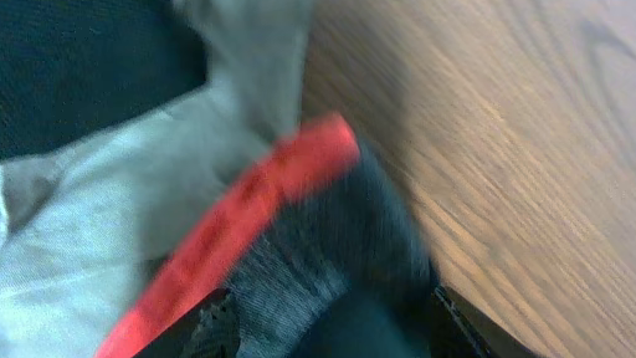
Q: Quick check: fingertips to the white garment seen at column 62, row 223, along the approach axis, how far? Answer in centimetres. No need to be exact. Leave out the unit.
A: 3
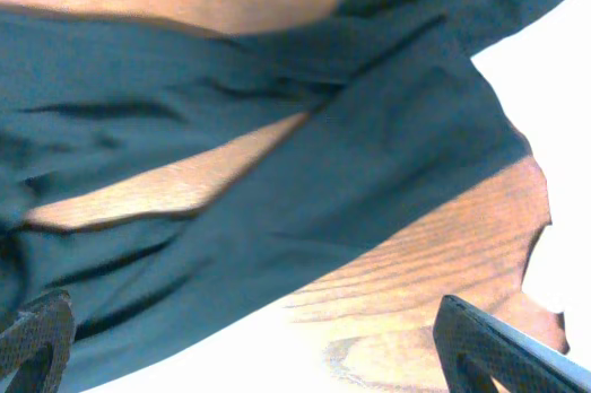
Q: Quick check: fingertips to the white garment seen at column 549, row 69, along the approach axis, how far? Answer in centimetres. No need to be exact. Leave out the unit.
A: 22
